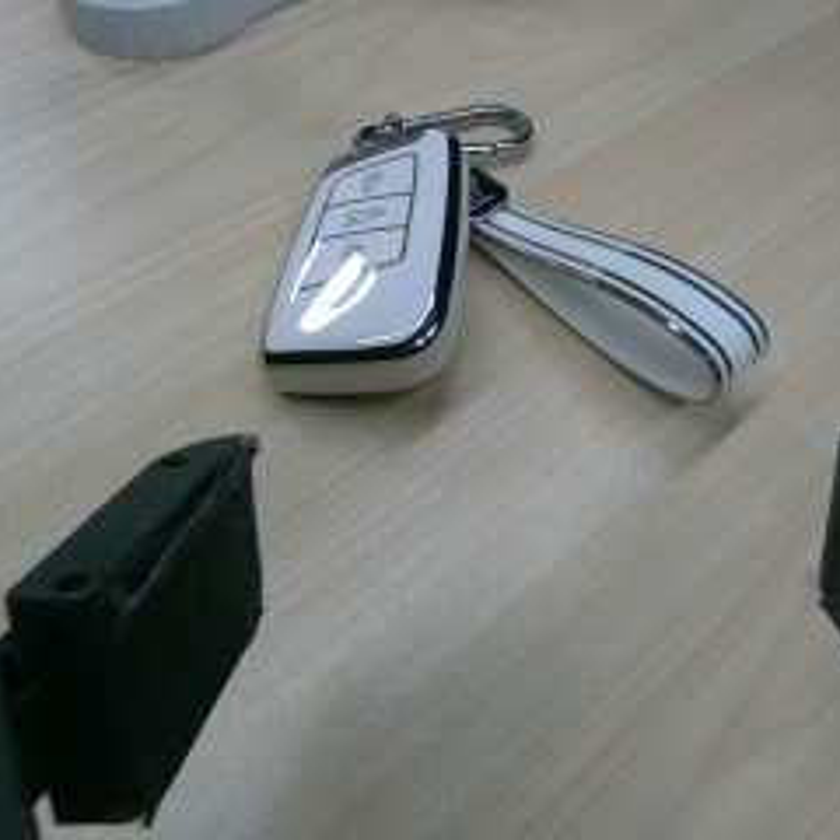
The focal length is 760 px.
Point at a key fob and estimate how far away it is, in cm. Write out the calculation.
Position in the image: (365, 302)
Edges: (293, 254), (460, 270)
Apparent size = sqrt((460 - 293)^2 + (270 - 254)^2) = 168 px
Actual size: about 3.6 cm
Distance from the camera = focal length * actual size / apparent size = 760 * 3.6 / 168 = 16.3 cm
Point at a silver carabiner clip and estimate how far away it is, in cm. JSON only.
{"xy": [470, 117], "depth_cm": 21.6}
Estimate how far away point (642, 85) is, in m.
0.23
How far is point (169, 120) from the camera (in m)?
0.21
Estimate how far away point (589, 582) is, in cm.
14.1
